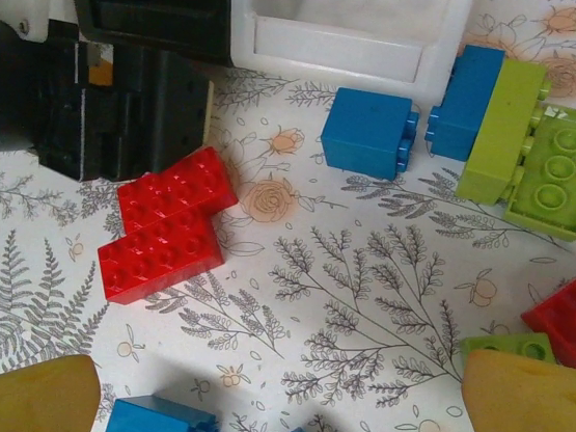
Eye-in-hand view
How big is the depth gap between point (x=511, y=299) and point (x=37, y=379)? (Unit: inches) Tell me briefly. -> Close to 4.5 inches.
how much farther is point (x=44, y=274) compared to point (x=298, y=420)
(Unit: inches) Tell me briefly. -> 2.3 inches behind.
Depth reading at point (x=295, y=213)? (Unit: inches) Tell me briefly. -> Somewhere near 9.0 inches.
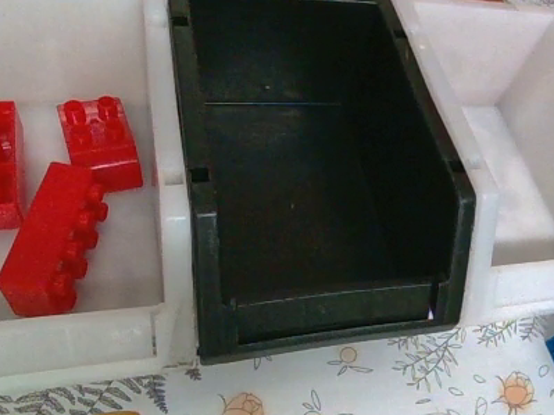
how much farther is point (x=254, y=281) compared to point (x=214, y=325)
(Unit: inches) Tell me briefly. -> 2.2 inches behind.
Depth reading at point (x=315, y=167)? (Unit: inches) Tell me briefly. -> Somewhere near 12.6 inches.
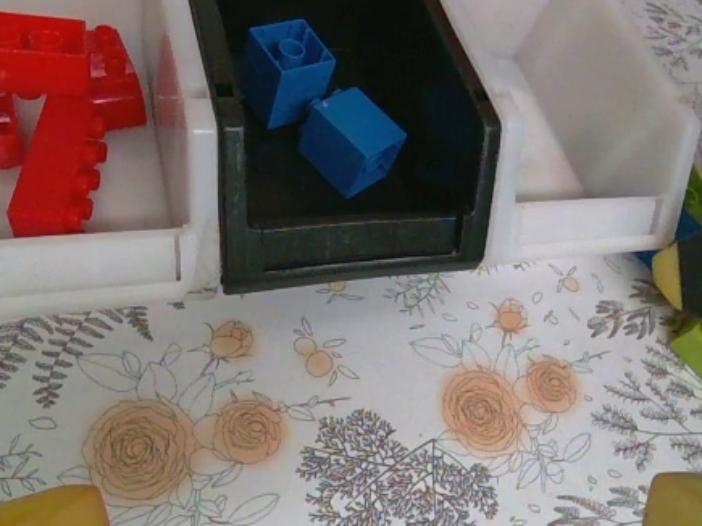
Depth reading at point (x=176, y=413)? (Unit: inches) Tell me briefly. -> Somewhere near 9.7 inches.
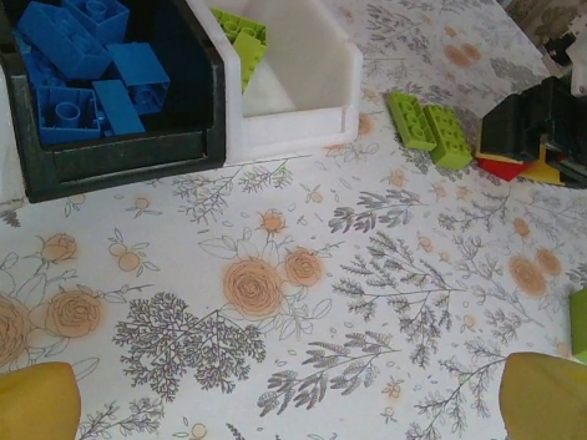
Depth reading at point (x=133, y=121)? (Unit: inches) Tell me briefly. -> Somewhere near 11.6 inches.
